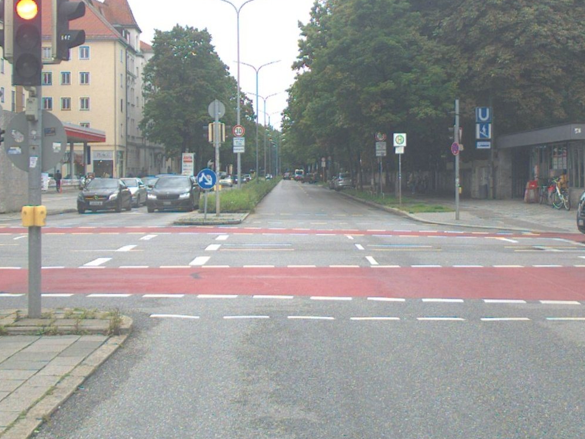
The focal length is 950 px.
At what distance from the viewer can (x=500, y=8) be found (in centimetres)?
4587

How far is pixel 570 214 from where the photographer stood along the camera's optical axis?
32.6 meters

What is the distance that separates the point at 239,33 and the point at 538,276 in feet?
122

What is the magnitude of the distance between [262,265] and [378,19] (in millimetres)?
32092

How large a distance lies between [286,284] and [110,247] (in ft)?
25.0

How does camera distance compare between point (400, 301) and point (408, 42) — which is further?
point (408, 42)

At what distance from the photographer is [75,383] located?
6.86 metres

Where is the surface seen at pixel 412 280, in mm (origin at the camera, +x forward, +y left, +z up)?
(13835, -1744, -839)

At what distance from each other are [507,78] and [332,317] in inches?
1472

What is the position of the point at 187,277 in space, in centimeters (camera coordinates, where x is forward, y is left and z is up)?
(1408, 154, -81)

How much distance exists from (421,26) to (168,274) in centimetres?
3536

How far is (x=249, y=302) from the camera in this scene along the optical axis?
37.4 feet

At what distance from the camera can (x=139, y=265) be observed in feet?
53.3

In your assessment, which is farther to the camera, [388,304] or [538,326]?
[388,304]

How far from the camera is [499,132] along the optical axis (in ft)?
159

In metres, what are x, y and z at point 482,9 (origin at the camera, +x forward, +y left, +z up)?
(46.08, -9.31, 9.82)

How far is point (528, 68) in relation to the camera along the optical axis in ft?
148

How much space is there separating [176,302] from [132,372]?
4131mm

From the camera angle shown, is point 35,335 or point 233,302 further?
point 233,302

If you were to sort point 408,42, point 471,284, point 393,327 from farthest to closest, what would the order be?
point 408,42
point 471,284
point 393,327

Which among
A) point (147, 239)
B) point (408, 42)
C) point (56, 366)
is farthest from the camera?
point (408, 42)

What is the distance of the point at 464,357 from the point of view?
321 inches

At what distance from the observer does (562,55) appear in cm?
4643
